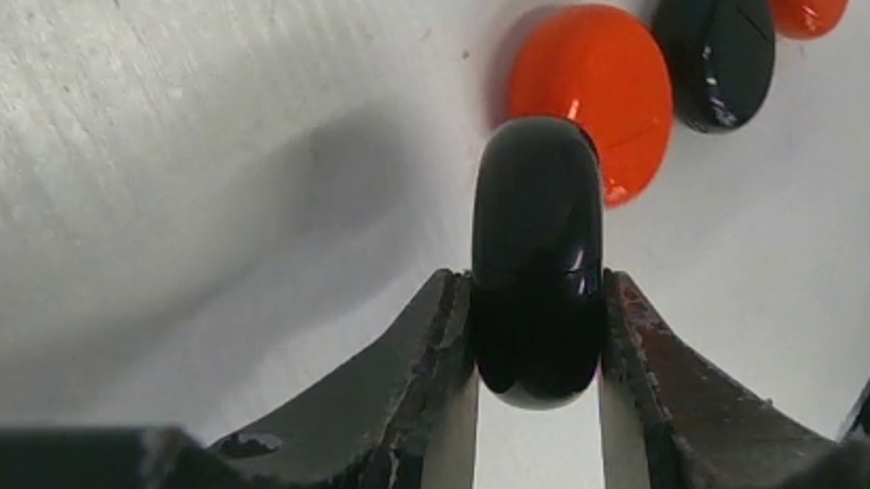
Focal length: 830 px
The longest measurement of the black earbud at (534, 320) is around 2 in.
